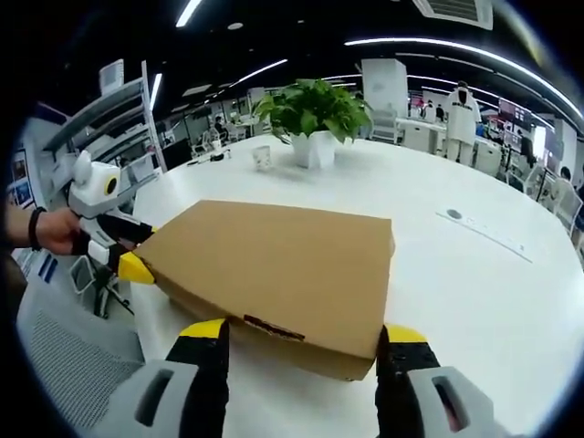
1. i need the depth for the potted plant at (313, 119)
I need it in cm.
43.6cm
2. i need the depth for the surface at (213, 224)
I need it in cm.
19.4cm
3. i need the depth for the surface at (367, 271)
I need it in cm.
12.2cm
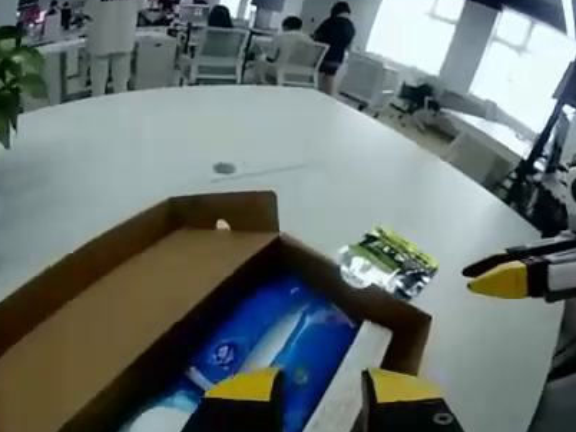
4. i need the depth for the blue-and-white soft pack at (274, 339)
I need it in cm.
21.2cm
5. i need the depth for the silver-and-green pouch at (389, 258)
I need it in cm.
41.1cm
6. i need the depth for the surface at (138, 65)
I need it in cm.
244.7cm
